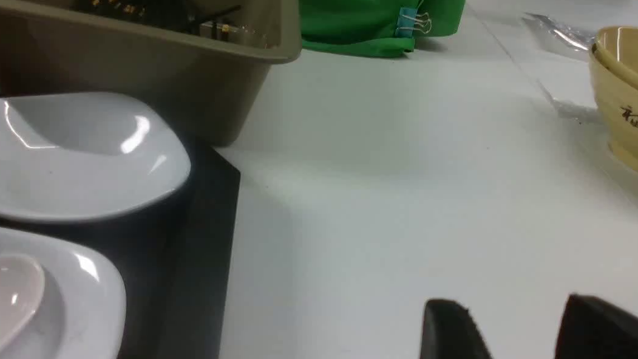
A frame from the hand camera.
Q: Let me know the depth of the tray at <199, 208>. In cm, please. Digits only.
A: 31.7
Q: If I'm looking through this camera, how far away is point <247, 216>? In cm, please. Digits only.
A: 36.2
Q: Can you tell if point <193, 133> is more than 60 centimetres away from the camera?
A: no
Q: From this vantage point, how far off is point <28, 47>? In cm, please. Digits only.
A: 34.9
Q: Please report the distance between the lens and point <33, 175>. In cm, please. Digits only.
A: 32.8
